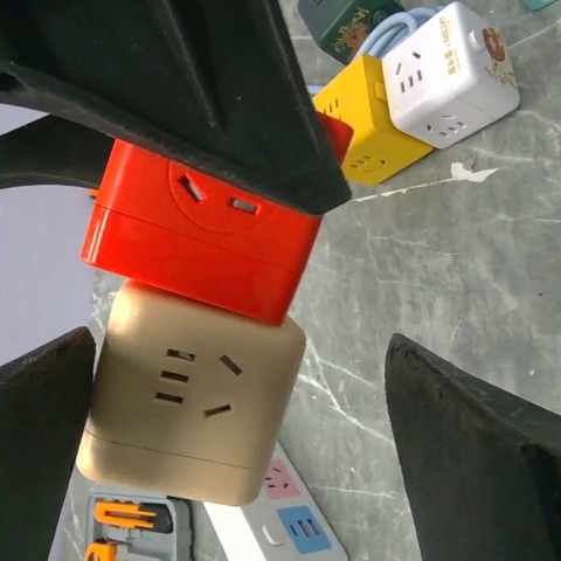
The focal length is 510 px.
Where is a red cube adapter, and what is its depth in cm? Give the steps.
Pixel: (191, 236)
Endpoints: (97, 199), (301, 274)
Span in pixels = sqrt((301 - 97)^2 + (274 - 199)^2) = 217 px
True span: about 5.7 cm
Distance = focal length * true span / span in pixels = 510 * 5.7 / 217 = 13.4 cm
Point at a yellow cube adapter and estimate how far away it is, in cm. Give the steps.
Pixel: (383, 151)
Endpoints: (336, 76), (395, 172)
Span in pixels = sqrt((395 - 336)^2 + (172 - 76)^2) = 113 px
True span: about 7.8 cm
Distance = focal length * true span / span in pixels = 510 * 7.8 / 113 = 35.2 cm
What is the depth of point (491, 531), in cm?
8.0
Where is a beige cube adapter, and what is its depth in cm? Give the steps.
Pixel: (198, 367)
Endpoints: (168, 495), (212, 307)
Span in pixels = sqrt((212 - 168)^2 + (495 - 307)^2) = 193 px
True span: about 5.6 cm
Distance = focal length * true span / span in pixels = 510 * 5.6 / 193 = 14.8 cm
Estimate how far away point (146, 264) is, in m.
0.132
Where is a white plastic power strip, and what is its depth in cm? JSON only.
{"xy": [277, 528], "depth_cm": 33.3}
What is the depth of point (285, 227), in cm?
13.6
